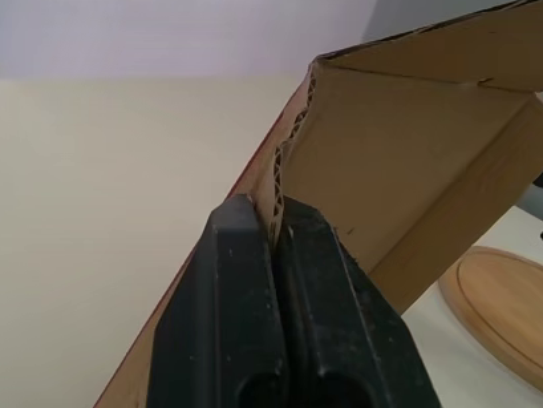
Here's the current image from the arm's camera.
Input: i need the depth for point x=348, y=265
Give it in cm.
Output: It's roughly 7.2 centimeters from the lens.
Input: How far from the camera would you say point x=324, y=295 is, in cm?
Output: Approximately 6.7 centimeters.
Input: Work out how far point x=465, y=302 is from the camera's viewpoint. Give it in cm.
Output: It's about 45.0 centimeters away.
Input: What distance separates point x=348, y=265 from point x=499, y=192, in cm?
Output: Looks like 17.9 centimeters.
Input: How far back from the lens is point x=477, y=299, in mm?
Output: About 460 millimeters from the camera.
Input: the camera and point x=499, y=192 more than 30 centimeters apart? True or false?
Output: False.
